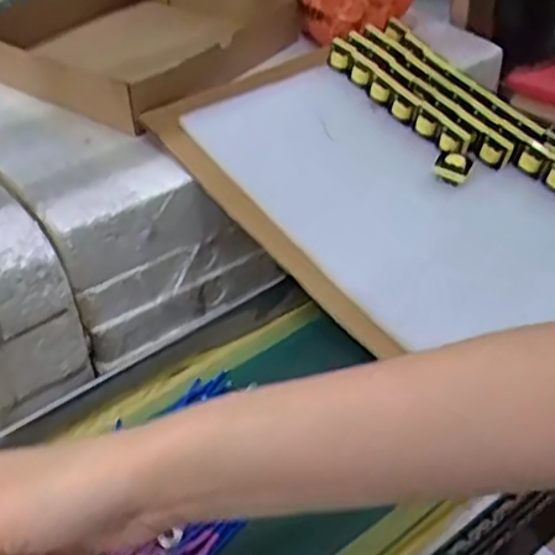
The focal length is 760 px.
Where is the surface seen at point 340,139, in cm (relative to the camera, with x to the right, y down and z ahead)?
(4.8, -10.6, 59.6)

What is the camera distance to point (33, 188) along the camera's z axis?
1.882ft

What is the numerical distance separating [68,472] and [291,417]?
86mm

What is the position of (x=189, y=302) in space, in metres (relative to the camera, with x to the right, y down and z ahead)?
(-0.074, 0.021, 0.633)

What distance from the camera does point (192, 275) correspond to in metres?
0.623

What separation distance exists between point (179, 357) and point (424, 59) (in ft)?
1.088

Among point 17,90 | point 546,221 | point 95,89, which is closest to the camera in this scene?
point 546,221

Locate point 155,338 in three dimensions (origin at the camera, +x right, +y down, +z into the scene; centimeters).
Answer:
(-10.1, 5.0, 62.2)

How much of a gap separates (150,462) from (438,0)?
2.167 ft

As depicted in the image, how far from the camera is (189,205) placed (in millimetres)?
593

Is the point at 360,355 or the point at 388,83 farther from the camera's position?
the point at 388,83

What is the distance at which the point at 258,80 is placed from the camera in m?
0.592

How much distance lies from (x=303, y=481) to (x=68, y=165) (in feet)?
1.254

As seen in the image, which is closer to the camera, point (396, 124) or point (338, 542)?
point (338, 542)

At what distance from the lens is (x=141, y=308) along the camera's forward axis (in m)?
0.605

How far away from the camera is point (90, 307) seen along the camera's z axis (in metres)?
0.577

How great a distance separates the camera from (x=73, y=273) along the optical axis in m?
0.554

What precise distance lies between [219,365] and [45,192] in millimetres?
195

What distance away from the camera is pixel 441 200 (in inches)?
22.56

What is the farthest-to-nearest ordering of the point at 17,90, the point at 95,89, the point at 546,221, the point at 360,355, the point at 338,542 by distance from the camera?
the point at 17,90 > the point at 95,89 > the point at 546,221 > the point at 360,355 > the point at 338,542

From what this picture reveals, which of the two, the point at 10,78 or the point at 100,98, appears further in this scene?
the point at 10,78

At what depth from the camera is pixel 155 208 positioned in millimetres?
567

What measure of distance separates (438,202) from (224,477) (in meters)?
0.350
